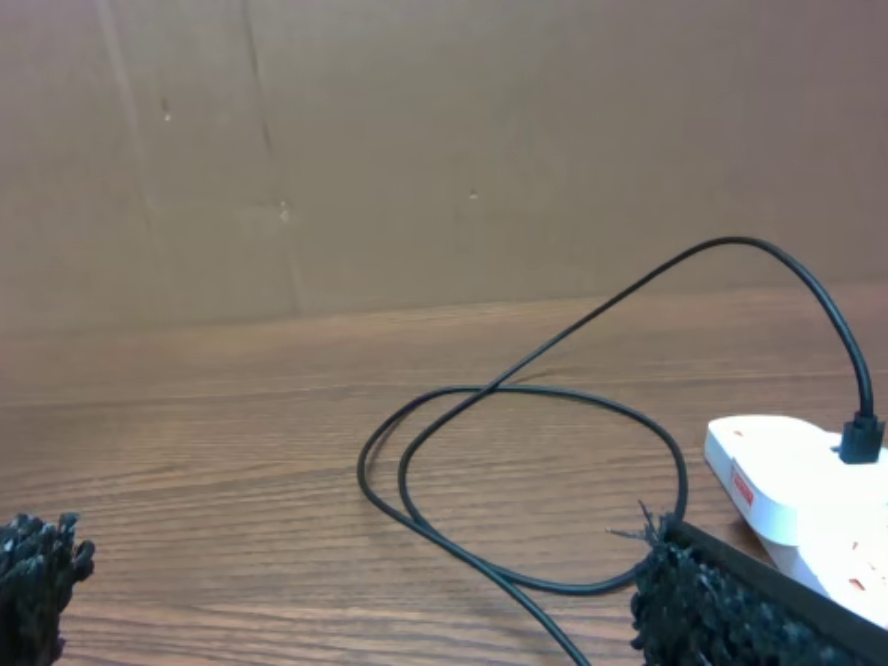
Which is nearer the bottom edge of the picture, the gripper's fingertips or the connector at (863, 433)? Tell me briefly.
The gripper's fingertips are closer to the bottom edge than the connector at (863, 433).
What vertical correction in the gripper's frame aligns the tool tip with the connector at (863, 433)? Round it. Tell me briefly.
It's 9 centimetres down.
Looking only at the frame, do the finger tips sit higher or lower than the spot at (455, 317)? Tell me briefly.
The finger tips are lower in the frame.
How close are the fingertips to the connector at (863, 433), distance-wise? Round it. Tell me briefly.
The connector at (863, 433) lies roughly 30 centimetres from the fingertips.
